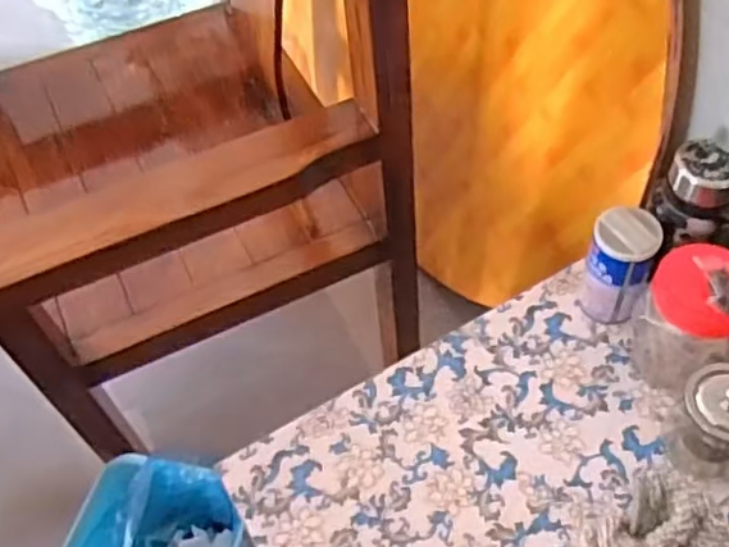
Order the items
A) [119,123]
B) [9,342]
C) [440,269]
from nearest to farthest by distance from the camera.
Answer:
[9,342] < [119,123] < [440,269]

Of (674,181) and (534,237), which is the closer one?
(674,181)

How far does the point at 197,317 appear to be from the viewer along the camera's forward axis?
1.09 m

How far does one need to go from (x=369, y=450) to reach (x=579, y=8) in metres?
0.52

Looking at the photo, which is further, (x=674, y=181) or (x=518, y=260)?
(x=518, y=260)

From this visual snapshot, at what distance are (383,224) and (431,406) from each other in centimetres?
36.2

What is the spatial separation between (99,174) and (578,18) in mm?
737

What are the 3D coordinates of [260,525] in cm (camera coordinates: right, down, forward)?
(-9.4, 23.1, 72.1)

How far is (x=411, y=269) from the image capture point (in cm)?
111.0

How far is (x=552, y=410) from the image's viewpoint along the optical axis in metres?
0.77

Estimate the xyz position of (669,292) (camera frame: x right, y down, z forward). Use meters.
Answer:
(0.280, 0.018, 0.693)

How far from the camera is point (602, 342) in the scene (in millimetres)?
807

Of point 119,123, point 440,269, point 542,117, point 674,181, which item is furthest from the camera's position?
point 440,269

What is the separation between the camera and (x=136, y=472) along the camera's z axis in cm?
108.8

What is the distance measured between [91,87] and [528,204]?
0.75 m

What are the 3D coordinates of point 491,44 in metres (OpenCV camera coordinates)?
(0.166, -0.299, 1.007)

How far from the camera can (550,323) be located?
82.8cm

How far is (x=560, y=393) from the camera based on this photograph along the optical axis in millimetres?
779

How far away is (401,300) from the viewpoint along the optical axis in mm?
1155

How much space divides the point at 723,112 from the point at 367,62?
1.213 ft

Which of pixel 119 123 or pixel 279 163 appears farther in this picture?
pixel 119 123

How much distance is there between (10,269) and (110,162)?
41.0 cm

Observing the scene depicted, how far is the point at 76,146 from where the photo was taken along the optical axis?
125.0 centimetres
